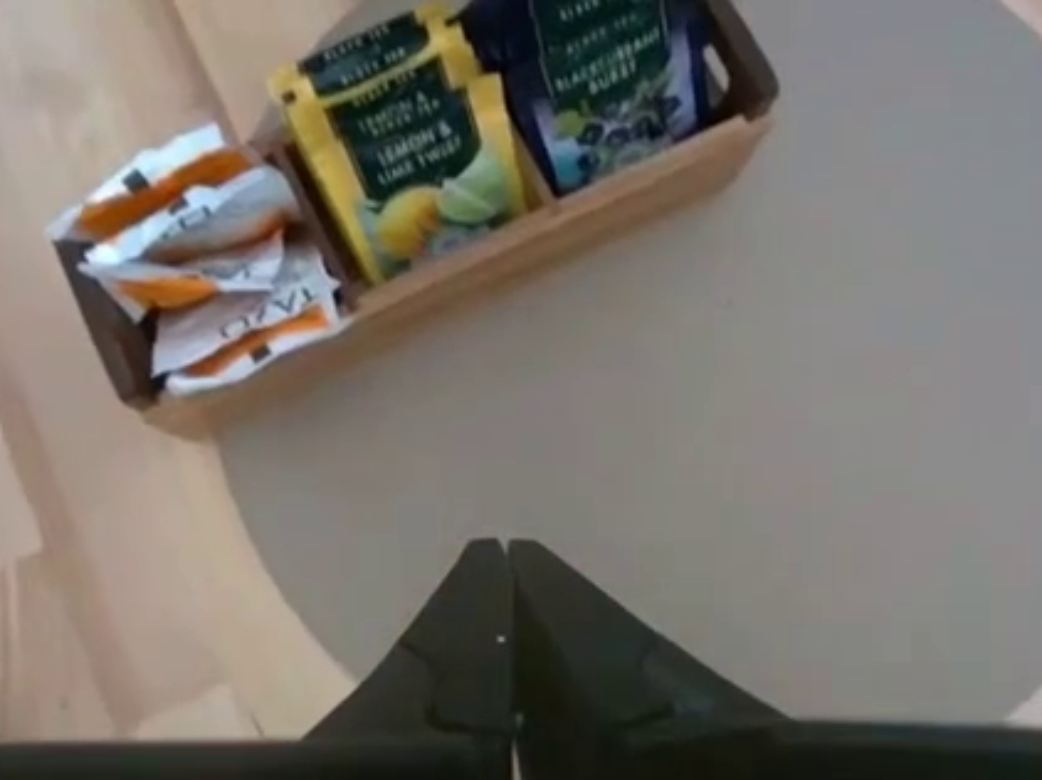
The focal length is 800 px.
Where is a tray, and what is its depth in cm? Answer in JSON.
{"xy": [502, 260], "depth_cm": 28.7}
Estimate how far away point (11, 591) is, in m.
0.318
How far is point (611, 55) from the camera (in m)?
0.260
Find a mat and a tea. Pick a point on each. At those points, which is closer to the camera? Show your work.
Mat: pixel (833, 413), depth ≈ 30.9 cm
Tea: pixel (386, 141), depth ≈ 26.8 cm
Compare the depths: 26.8 < 30.9
Answer: tea
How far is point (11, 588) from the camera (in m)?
0.319
